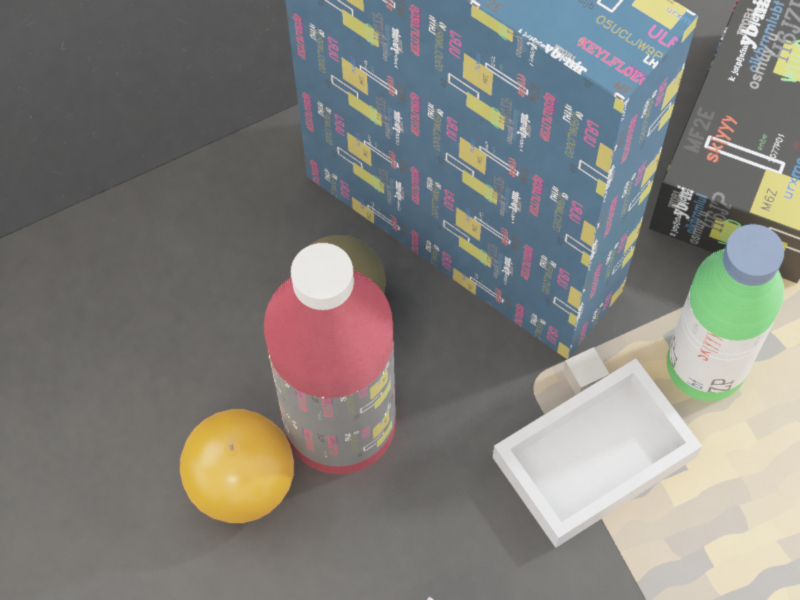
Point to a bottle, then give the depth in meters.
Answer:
(727, 315), 0.897 meters

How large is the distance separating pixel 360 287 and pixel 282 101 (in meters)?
0.576

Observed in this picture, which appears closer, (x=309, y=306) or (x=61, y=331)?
(x=309, y=306)

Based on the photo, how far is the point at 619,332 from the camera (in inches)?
40.22

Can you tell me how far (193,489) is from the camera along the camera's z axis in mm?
936

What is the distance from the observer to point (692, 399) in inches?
39.46

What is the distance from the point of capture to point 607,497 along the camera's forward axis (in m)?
0.956

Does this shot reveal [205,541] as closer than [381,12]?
No

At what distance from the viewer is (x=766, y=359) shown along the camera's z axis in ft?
3.323

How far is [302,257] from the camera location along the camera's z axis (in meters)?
0.808

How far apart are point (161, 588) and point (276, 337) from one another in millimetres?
197

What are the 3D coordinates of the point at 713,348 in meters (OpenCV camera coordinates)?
(0.177, 0.027, 0.932)

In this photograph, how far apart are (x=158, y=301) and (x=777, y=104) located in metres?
0.402

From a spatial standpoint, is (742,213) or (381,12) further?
(742,213)

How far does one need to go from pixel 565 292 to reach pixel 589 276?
3.0cm

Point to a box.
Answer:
[496, 137]

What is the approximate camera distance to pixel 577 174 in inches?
32.27

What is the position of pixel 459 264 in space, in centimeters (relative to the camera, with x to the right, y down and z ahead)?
(3.6, -2.2, 101.1)

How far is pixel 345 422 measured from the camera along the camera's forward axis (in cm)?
90.6
